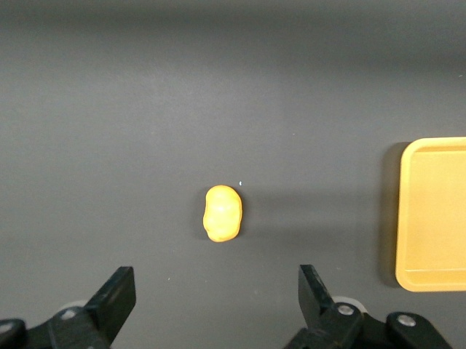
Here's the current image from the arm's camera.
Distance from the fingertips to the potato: 29cm.
